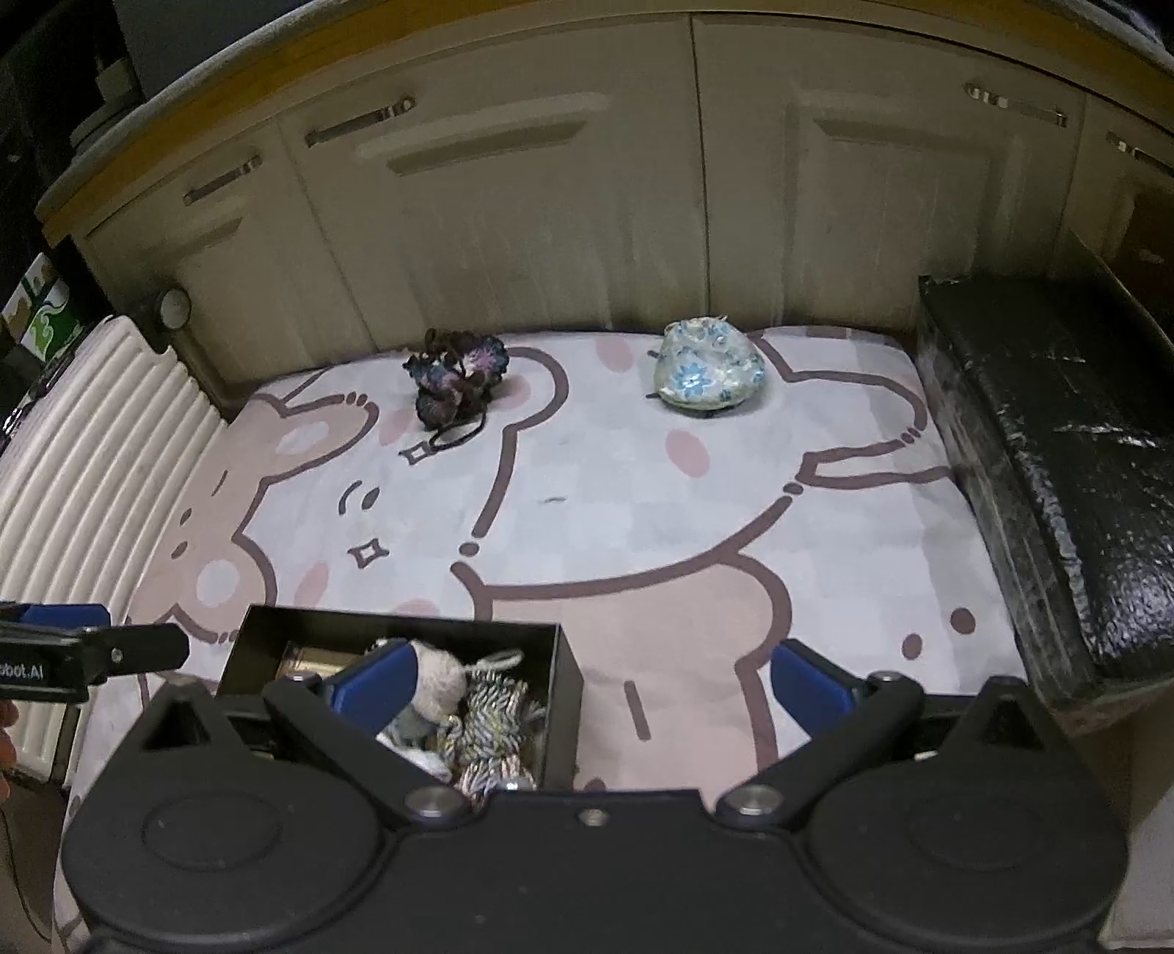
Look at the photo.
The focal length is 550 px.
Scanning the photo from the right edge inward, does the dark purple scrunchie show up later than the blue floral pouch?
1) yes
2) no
1)

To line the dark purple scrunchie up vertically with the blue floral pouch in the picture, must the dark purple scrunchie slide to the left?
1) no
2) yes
1)

